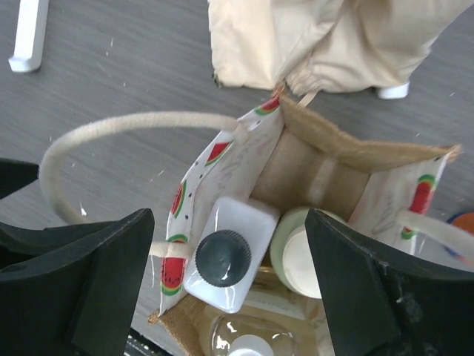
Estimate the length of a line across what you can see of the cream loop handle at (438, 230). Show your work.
Real size ≈ 1.2 cm
Opposite edges: (434, 240), (443, 222)
Apparent size = √((443 - 434)² + (240 - 222)²) = 20 px
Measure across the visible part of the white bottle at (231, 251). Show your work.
Real size ≈ 4.4 cm
Opposite edges: (200, 238), (259, 264)
Apparent size = √((259 - 200)² + (264 - 238)²) = 64 px
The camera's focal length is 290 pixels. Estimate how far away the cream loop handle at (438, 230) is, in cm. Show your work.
Distance = focal length × real size / apparent size = 290 × 1.2 / 20 = 17.4 cm
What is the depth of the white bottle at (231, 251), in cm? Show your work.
Distance = focal length × real size / apparent size = 290 × 4.4 / 64 = 19.9 cm
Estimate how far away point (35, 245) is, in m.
0.130
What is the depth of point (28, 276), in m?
0.065
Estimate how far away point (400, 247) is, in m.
0.205
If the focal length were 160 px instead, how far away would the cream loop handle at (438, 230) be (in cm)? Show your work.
Distance = focal length × real size / apparent size = 160 × 1.2 / 20 = 9.6 cm
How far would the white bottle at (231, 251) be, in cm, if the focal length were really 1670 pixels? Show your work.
Distance = focal length × real size / apparent size = 1670 × 4.4 / 64 = 114.8 cm
